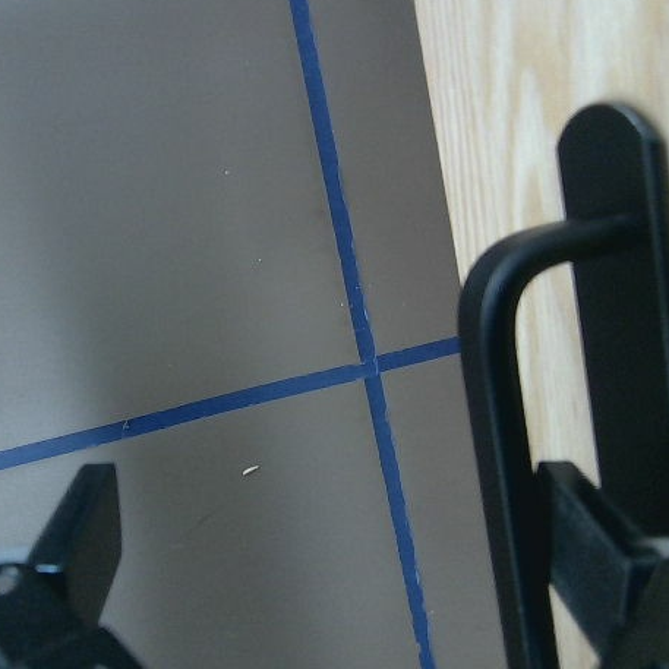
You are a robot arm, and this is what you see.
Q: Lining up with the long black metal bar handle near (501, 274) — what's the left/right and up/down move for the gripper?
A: right 3.4 centimeters, then up 5.1 centimeters
